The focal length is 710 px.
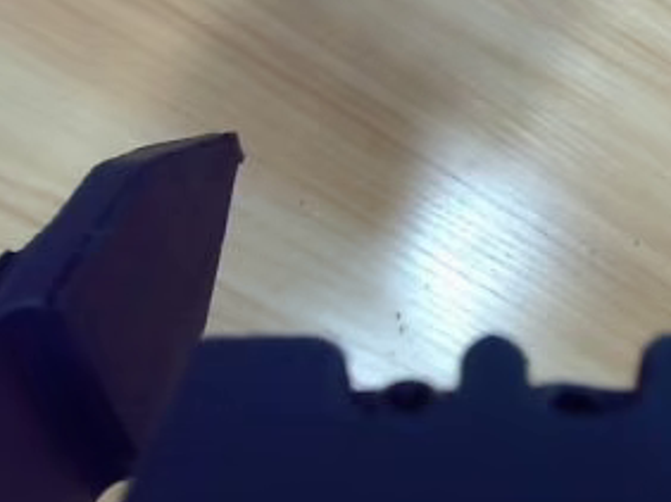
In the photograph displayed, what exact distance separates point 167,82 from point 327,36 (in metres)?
0.056

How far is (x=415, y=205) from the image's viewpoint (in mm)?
257

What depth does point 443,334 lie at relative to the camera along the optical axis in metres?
0.266

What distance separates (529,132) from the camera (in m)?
0.248

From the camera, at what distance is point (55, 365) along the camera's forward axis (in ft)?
0.270

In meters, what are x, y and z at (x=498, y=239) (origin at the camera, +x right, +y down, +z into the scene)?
(0.059, -0.004, 0.257)

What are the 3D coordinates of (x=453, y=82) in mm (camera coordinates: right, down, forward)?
(41, -60, 246)

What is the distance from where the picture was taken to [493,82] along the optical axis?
0.805ft

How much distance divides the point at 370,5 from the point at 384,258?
0.090 metres

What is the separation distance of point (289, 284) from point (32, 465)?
0.602 ft

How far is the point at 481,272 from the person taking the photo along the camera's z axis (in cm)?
26.0

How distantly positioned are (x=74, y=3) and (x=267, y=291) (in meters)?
0.116

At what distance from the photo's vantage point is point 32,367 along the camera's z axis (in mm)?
81

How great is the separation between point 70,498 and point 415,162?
182mm

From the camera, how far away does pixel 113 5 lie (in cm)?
25.0

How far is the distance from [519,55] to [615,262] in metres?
0.086

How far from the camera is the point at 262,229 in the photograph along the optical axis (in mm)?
263

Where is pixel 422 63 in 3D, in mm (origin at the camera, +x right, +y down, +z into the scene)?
(30, -67, 246)
